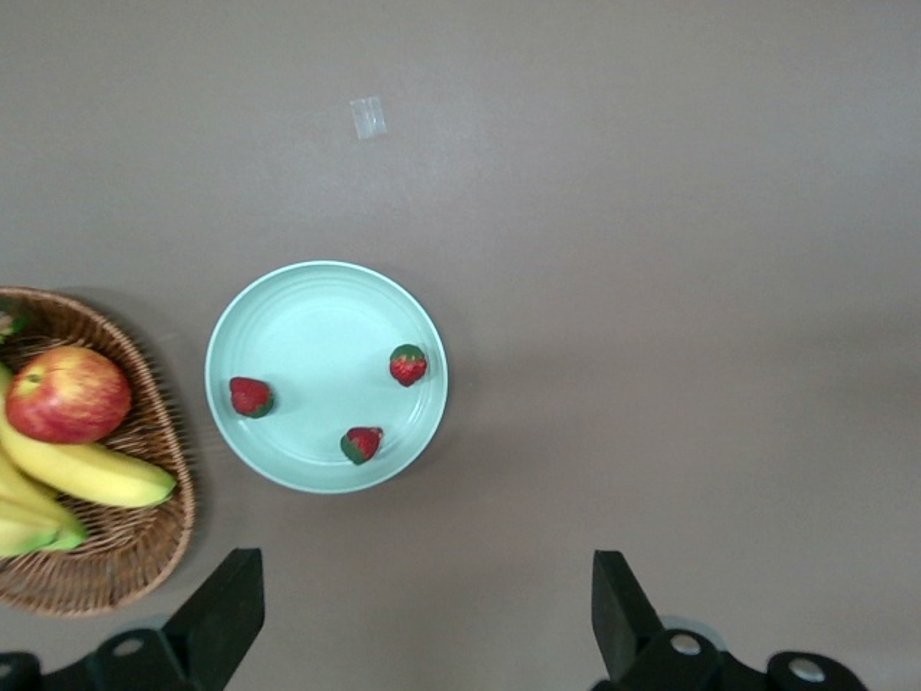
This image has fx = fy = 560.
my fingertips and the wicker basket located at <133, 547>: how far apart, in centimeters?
44.1 cm
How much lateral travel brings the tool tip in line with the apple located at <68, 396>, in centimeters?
left by 28.0 cm
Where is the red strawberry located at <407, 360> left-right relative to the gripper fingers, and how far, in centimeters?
left by 3.7 cm
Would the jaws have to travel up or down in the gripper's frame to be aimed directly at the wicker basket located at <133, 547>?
down
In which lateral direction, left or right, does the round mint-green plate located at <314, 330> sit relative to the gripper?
left
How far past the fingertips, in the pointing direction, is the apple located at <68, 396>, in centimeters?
24.0 cm
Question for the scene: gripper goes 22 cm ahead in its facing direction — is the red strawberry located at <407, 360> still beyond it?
yes
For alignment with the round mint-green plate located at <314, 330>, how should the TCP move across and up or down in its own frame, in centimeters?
left by 11.9 cm; up by 5.3 cm
